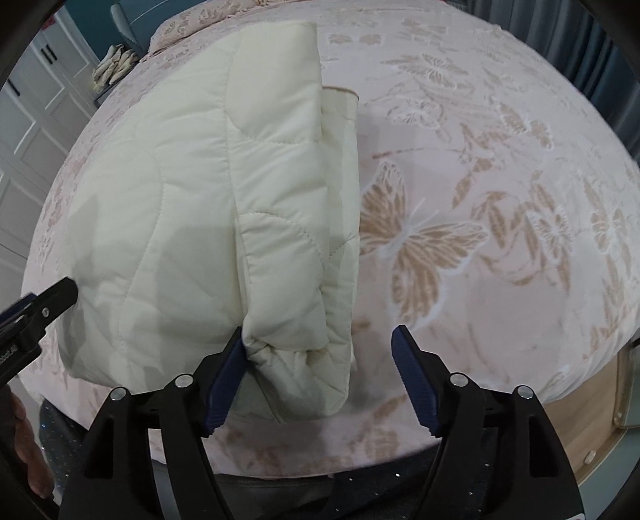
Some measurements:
camera-to-pixel 405,128 distance (centimetres): 21.5
range to pixel 229,424 (centimetres): 15.4
pixel 185,328 vs pixel 521,164 closest: pixel 185,328
which farther pixel 204,246 or pixel 323,462: pixel 323,462
estimated depth of pixel 151,225 (centimetres): 9.6
